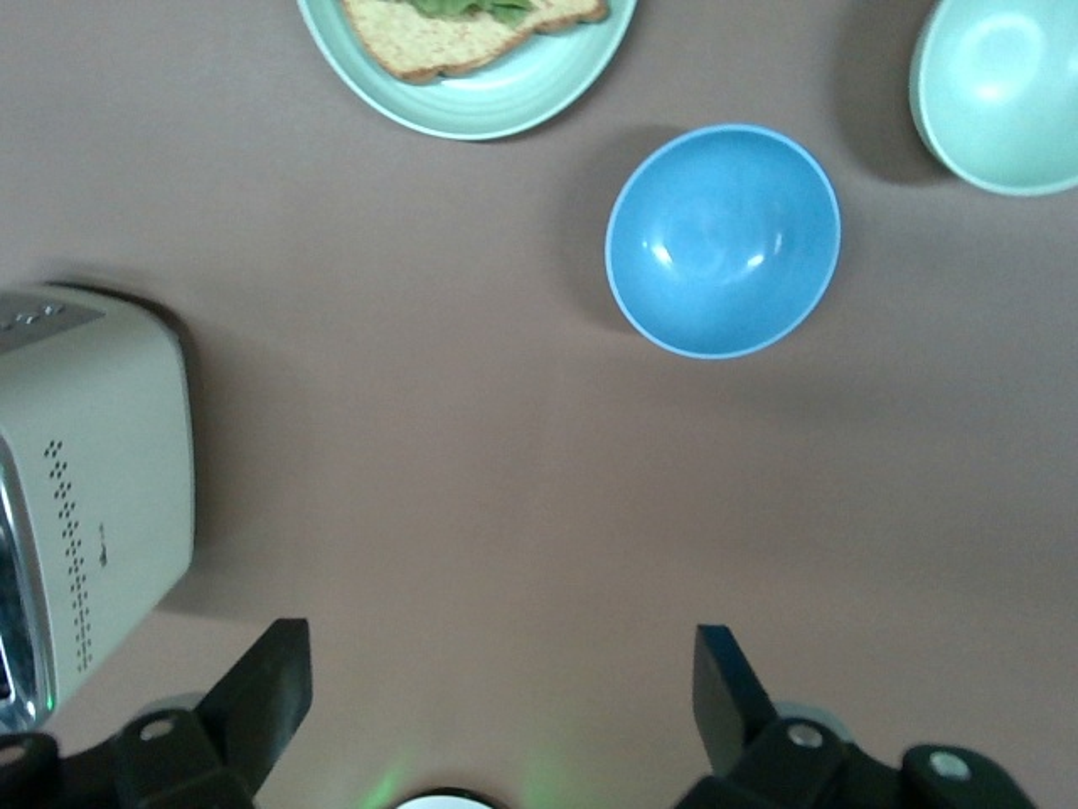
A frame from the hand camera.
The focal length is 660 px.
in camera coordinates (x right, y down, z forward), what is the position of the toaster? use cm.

(-26.8, 0.1, 38.5)

